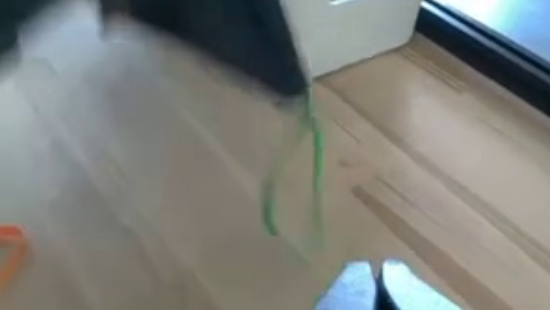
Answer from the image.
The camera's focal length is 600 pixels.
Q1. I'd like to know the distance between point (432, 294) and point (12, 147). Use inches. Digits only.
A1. 11.7

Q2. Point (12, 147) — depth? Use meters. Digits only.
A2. 0.333

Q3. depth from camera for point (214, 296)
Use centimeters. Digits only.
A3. 25.7

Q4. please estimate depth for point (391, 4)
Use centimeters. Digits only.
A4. 37.7

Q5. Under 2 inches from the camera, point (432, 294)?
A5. No

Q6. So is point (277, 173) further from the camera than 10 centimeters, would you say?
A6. Yes

